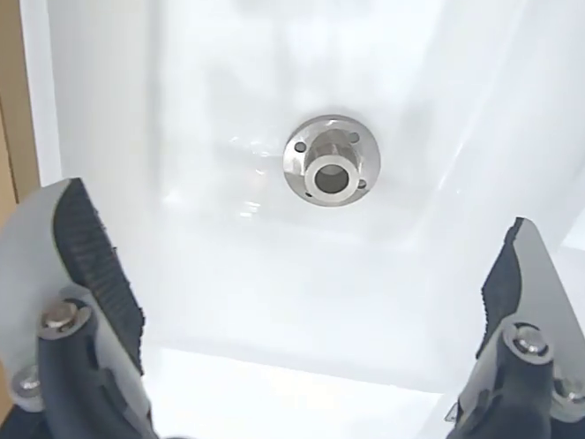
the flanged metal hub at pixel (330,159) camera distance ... 22.4 cm
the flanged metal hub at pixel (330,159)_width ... 5.6 cm
